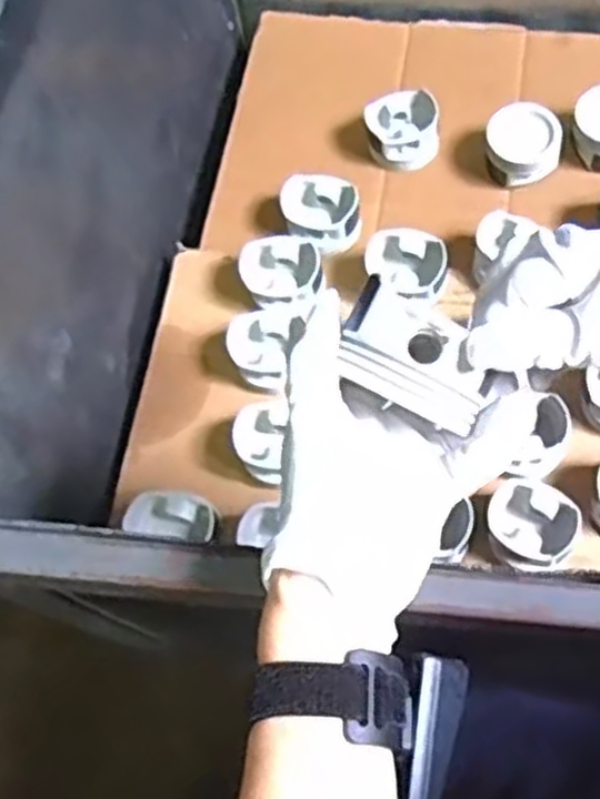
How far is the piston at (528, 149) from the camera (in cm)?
89.7
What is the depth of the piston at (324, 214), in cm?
88.1
